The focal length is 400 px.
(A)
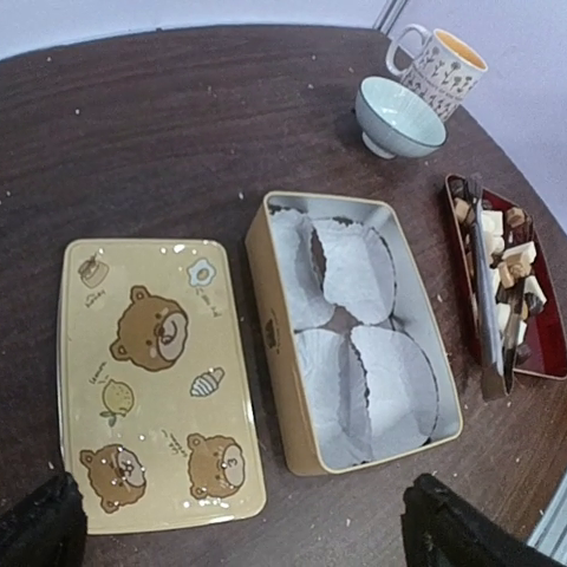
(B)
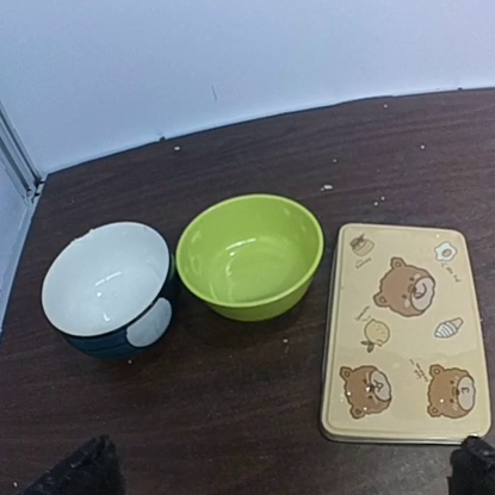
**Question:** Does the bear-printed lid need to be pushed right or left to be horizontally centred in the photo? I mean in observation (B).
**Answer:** left

